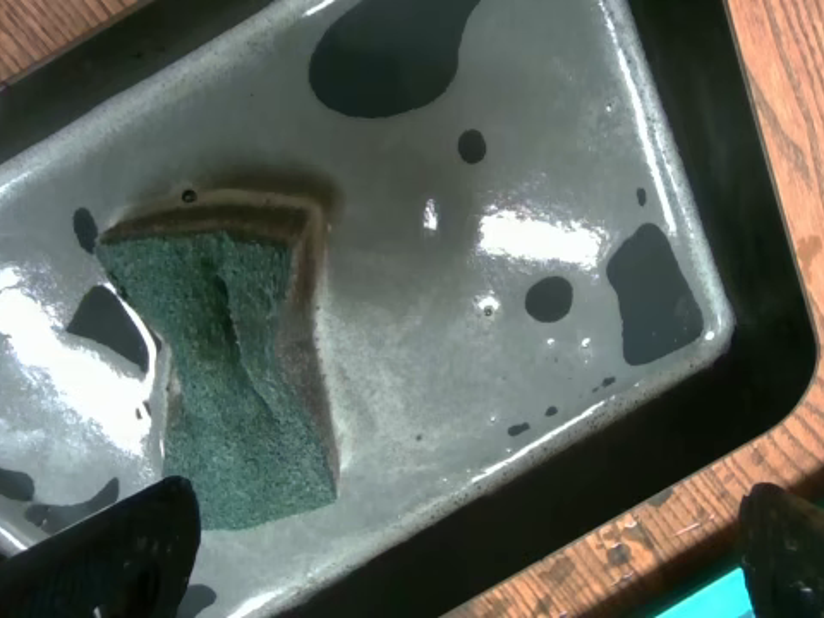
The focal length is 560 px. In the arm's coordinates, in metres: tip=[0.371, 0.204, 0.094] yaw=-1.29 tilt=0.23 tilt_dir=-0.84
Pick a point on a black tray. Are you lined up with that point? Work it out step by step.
Black tray: pixel (484, 327)
Going straight down, the gripper lands at: (407, 315)
Gap right in the picture: about 0.025 m
Gap up in the picture: about -0.006 m
Picture right, in the arm's axes = (cos(yaw), sin(yaw)) = (cos(-1.29), sin(-1.29)) = (0.277, -0.961)
Picture up, in the arm's axes = (-sin(yaw), cos(yaw)) = (0.961, 0.277)
Move = gap right * picture right + gap up * picture up = 0.025 * (0.277, -0.961) + (-0.006) * (0.961, 0.277) = (0.001, -0.026) m
Target = tip + move = (0.371, 0.204) + (0.001, -0.026) = (0.372, 0.178) m
Length of the move = sqrt(0.001^2 + (-0.026)^2) = 0.026 m
Lined up (within 0.02 m)? 0.026 >= 0.02, so no
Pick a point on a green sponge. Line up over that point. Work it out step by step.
Green sponge: pixel (236, 378)
Going straight down, the gripper lands at: (407, 315)
Gap right in the picture: about -0.049 m
Gap up in the picture: about -0.005 m
Picture right, in the arm's axes = (cos(yaw), sin(yaw)) = (cos(-1.29), sin(-1.29)) = (0.277, -0.961)
Picture up, in the arm's axes = (-sin(yaw), cos(yaw)) = (0.961, 0.277)
Move = gap right * picture right + gap up * picture up = -0.049 * (0.277, -0.961) + (-0.005) * (0.961, 0.277) = (-0.018, 0.046) m
Target = tip + move = (0.371, 0.204) + (-0.018, 0.046) = (0.353, 0.250) m
Length of the move = sqrt((-0.018)^2 + 0.046^2) = 0.049 m
Lined up before moving (within 0.02 m)? 0.049 >= 0.02, so no
